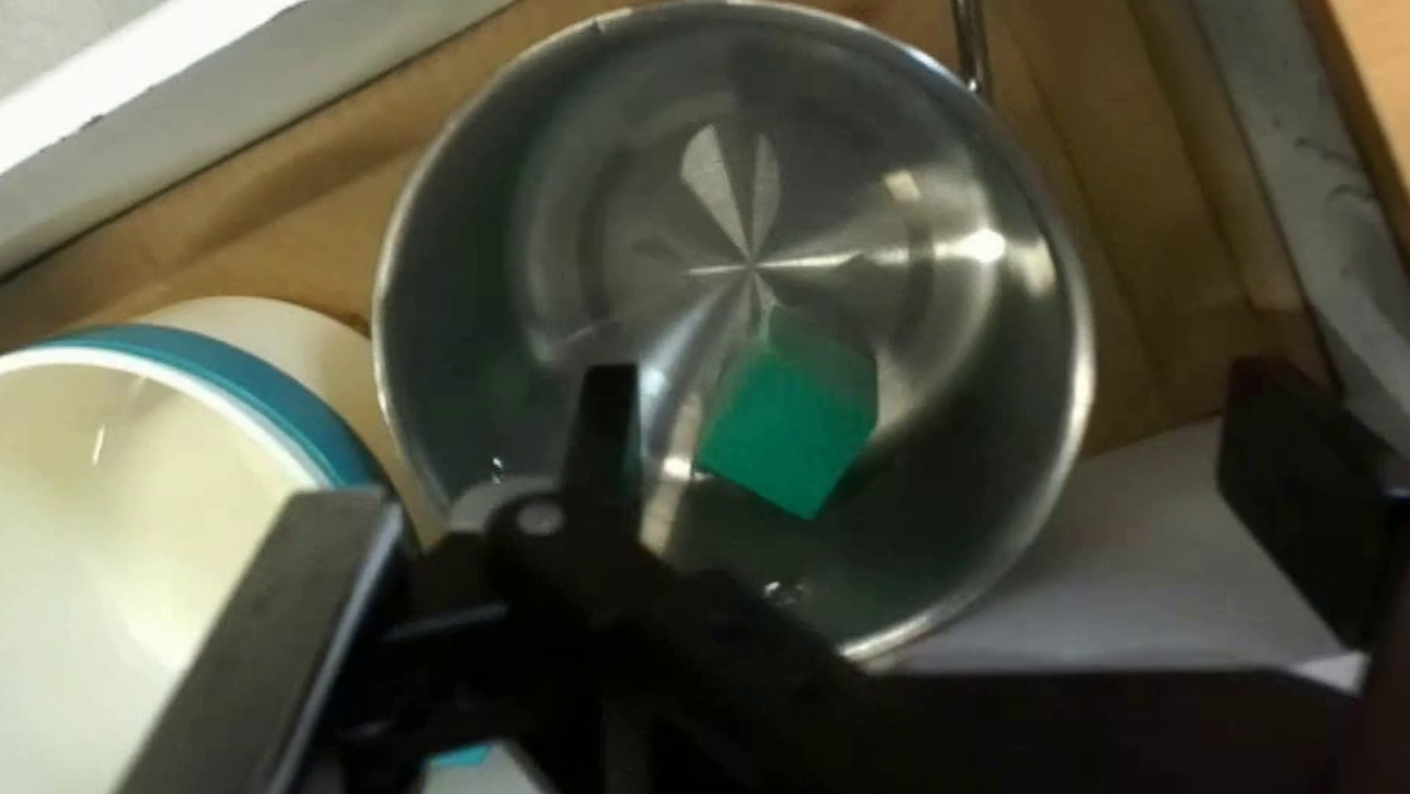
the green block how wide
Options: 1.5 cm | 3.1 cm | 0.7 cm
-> 3.1 cm
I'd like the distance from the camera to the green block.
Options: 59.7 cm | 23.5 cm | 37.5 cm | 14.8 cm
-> 23.5 cm
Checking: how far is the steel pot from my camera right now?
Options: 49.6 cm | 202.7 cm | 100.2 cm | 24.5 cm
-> 24.5 cm
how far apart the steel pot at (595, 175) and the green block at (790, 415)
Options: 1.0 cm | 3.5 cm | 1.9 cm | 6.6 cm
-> 6.6 cm
